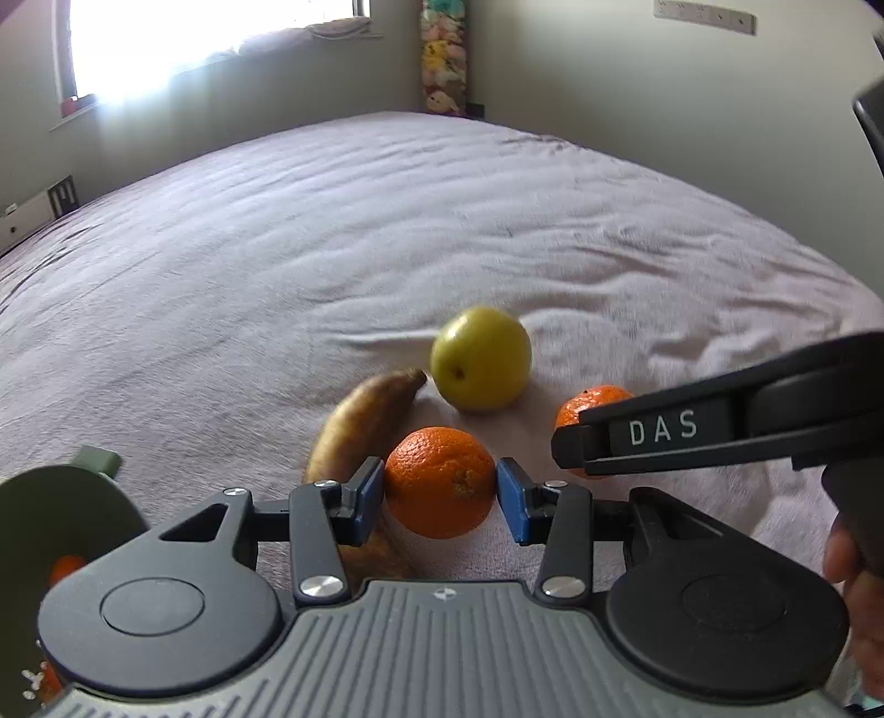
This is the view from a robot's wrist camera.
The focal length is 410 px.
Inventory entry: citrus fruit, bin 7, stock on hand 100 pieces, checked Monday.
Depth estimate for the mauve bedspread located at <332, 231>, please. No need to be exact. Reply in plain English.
Its depth is about 18 inches.
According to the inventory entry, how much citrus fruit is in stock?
100 pieces
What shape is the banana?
The banana is long and curved.
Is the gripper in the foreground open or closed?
The gripper is closed around a round fruit, which keeps its jaws apart.
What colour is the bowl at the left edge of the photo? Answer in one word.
Green
